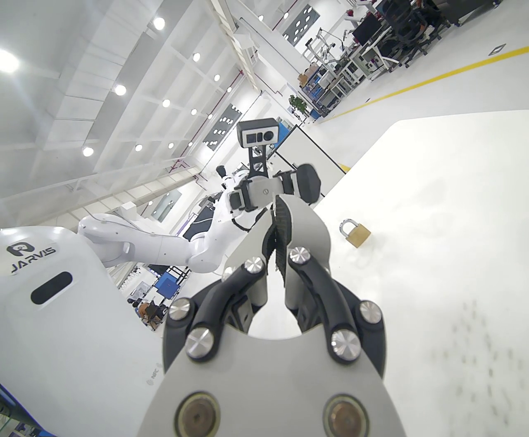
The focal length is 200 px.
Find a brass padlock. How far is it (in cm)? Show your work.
Location: (355, 232)
Opposite edges: (346, 239), (360, 224)
Apparent size = √((360 - 346)² + (239 - 224)²) = 21 px
Physical size ≈ 4.2 cm
Depth = focal length · physical size / apparent size = 200 · 4.2 / 21 = 40.0 cm
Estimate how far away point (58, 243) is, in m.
0.33
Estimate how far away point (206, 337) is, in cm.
5.8
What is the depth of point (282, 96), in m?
5.99
